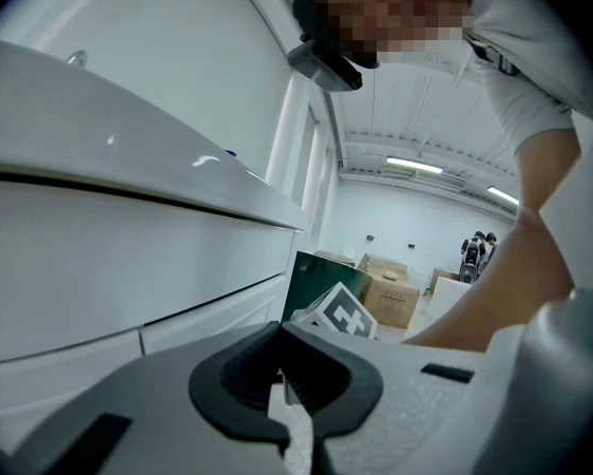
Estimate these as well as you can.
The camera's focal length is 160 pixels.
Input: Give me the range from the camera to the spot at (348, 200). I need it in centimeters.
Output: 444.8 centimeters
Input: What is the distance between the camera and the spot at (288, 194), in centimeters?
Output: 150.2 centimeters
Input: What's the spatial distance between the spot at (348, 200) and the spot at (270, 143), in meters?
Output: 3.543 meters
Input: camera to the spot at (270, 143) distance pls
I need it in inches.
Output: 53.5 inches
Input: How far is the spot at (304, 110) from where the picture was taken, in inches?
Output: 57.6 inches
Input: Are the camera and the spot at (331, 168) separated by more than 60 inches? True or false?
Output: True
